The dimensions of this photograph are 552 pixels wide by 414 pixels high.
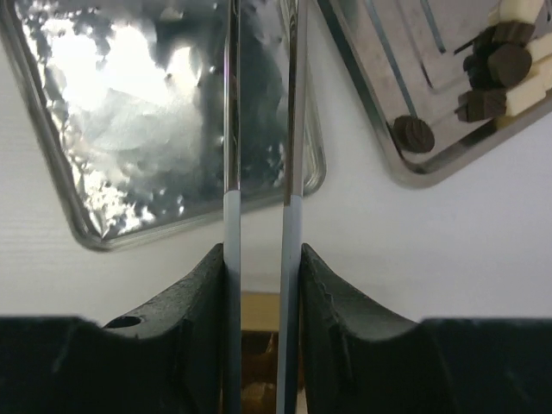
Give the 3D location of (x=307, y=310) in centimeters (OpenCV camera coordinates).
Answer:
(0.9, 2.9, 10.4)

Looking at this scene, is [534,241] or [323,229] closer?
[323,229]

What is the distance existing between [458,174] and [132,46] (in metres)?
0.279

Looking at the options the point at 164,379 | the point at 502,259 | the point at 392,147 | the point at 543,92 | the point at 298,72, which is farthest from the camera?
the point at 502,259

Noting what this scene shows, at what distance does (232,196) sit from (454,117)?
0.875 feet

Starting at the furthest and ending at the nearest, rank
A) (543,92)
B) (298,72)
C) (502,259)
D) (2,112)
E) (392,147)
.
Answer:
(502,259)
(543,92)
(392,147)
(2,112)
(298,72)

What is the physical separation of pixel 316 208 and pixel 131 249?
0.145 m

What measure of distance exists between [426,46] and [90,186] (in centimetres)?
27.6

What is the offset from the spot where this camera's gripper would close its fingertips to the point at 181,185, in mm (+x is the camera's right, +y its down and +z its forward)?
(-62, -32, 116)

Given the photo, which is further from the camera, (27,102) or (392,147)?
(392,147)

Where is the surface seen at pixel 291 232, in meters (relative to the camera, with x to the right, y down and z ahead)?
(0.005, 0.008, 0.120)

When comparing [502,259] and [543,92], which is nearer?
[543,92]

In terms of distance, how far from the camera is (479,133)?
0.322m

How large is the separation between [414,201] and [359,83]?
0.112m

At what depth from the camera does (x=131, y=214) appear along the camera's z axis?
10.26 inches

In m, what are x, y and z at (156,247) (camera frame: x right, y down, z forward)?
(-0.088, 0.030, 0.273)

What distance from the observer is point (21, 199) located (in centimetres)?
24.4

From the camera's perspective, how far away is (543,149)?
1.143ft

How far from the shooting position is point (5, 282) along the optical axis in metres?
0.250

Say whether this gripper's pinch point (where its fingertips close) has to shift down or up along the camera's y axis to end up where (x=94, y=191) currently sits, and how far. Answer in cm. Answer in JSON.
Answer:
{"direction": "up", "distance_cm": 2.8}

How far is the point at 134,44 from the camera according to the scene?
24.3 cm

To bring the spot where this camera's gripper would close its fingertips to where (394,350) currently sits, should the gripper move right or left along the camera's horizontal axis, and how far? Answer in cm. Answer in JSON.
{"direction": "right", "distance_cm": 1.9}

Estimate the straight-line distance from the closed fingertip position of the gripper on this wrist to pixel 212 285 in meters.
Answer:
0.051

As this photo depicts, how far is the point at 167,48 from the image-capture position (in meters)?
0.248

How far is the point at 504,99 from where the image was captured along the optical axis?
1.009ft

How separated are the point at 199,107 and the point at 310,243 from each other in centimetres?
13.6

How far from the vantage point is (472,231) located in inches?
13.52
